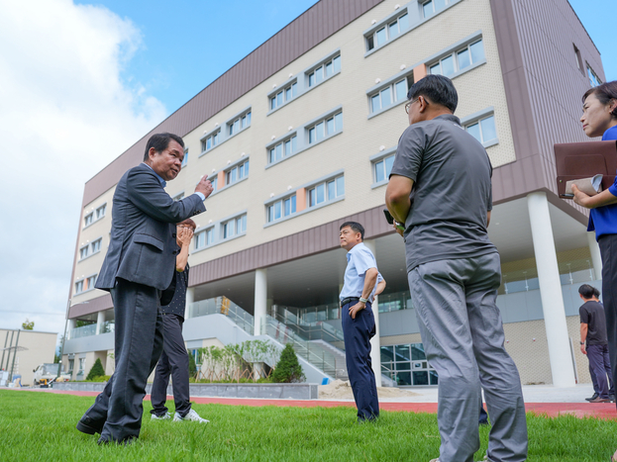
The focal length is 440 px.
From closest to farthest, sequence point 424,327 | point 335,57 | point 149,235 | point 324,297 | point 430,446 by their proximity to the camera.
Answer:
point 424,327 < point 430,446 < point 149,235 < point 335,57 < point 324,297

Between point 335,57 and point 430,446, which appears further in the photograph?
point 335,57

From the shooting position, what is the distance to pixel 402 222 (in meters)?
2.42

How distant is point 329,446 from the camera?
2.68 meters

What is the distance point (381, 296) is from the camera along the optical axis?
896 inches

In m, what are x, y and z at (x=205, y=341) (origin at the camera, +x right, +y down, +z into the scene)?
(-4.99, 5.38, 21.59)

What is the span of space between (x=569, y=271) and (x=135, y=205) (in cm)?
1736

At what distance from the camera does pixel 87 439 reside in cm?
290

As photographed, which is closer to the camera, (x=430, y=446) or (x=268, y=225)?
(x=430, y=446)

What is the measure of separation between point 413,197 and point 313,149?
1840 cm

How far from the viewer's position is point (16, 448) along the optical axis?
2478 mm

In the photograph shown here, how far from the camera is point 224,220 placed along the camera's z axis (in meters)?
24.4

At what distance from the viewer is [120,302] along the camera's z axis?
9.67ft

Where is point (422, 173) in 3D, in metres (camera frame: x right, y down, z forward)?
(0.60, -0.30, 2.34)

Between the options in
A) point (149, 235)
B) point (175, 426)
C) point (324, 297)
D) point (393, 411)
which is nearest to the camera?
point (149, 235)

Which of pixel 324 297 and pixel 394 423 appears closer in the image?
pixel 394 423

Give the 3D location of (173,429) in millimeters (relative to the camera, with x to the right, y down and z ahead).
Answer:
(-1034, 1530, 3430)

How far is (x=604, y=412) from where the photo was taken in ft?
14.7

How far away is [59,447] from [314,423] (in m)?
1.99

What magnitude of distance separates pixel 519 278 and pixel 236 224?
14072mm

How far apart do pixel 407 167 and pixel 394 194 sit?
156 millimetres

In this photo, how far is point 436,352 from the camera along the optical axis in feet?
6.65

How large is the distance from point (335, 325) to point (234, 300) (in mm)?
12285
